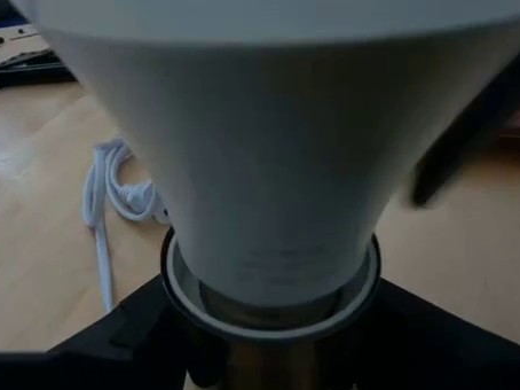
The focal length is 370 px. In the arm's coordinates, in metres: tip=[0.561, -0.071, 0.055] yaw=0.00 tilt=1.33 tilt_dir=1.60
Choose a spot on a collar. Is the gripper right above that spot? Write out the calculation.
Collar: at (270, 307)
Where the gripper would land: (269, 363)
Gap right in the picture ≈ 0.001 m
Gap up in the picture ≈ -0.034 m (as if seen from straight overhead; perspective puts the point's pixel above the landing spot)
Picture right, in the arm's axes = (cos(yaw), sin(yaw)) = (cos(0.00), sin(0.00)) = (1.000, 0.000)
Picture up, in the arm's axes = (-sin(yaw), cos(yaw)) = (0.000, 1.000)
Move = gap right × picture right + gap up × picture up = 0.001 × (1.000, 0.000) + (-0.034) × (0.000, 1.000) = (0.001, -0.034) m
New position = tip + move = (0.561, -0.071) + (0.001, -0.034) = (0.562, -0.105) m
Distance to move = √(0.001² + (-0.034)²) = 0.034 m
Lined up (within 0.02 m)? 0.034 ≥ 0.02, so no
